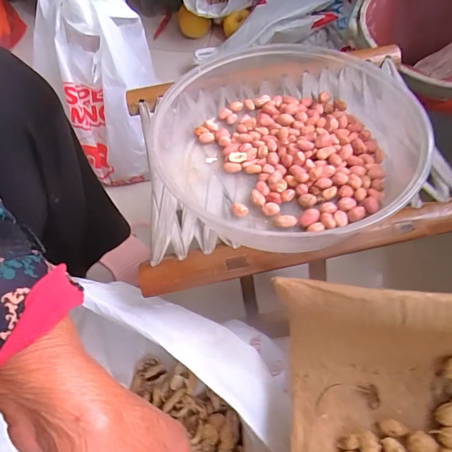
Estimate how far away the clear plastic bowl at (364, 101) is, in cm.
35.6
